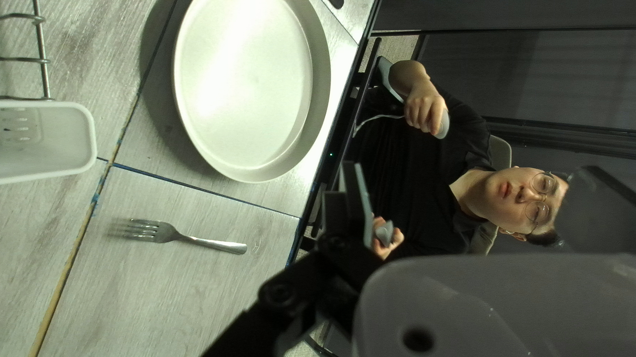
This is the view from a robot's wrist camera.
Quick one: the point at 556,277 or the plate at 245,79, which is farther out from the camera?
the plate at 245,79

